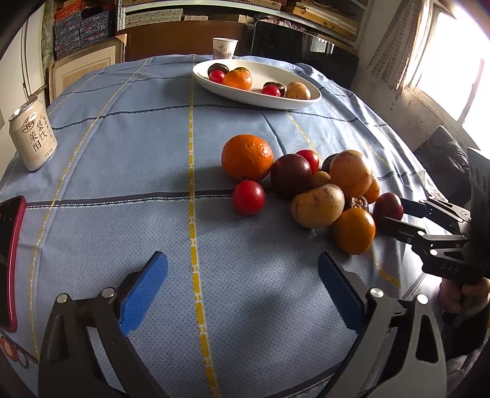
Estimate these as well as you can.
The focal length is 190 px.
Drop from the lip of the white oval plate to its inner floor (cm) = 2.9
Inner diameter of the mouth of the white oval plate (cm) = 24.7
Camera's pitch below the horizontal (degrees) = 51
